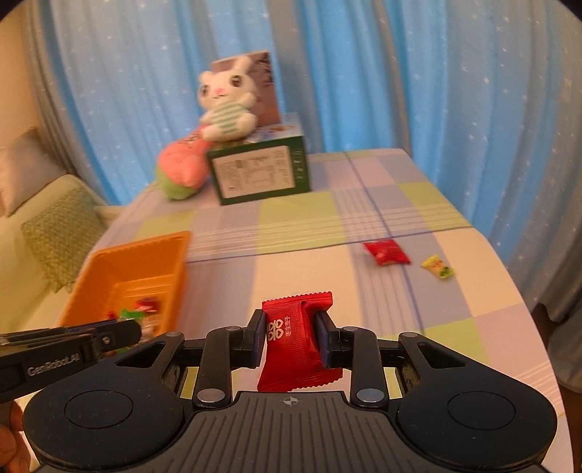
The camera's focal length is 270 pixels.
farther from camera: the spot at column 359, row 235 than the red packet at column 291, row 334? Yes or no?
Yes
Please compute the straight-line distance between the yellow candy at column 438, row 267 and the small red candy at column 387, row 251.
8.0 cm
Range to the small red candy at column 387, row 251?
36.3 cm
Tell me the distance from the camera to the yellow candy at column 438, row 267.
34.5 cm
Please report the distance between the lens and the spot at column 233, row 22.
60.0 cm
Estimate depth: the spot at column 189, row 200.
63.6 cm
